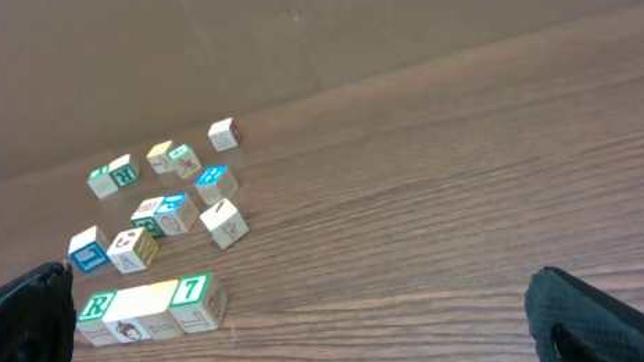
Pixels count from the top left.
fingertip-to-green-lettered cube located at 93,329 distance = 13.3 inches
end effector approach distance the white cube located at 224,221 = 10.3 inches
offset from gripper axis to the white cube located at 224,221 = left: 3.3 inches and down: 7.0 inches
